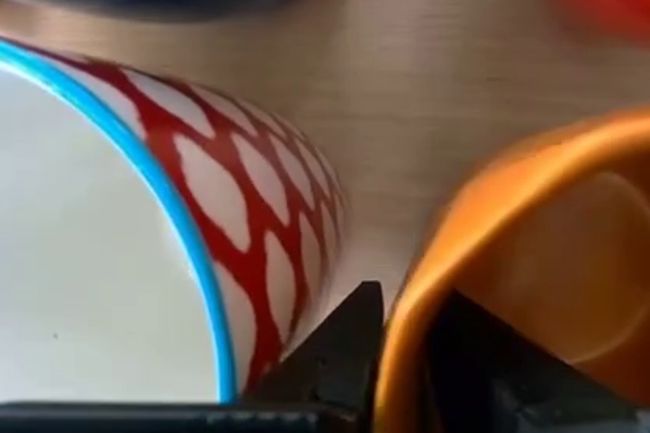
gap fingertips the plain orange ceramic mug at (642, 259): 72mm
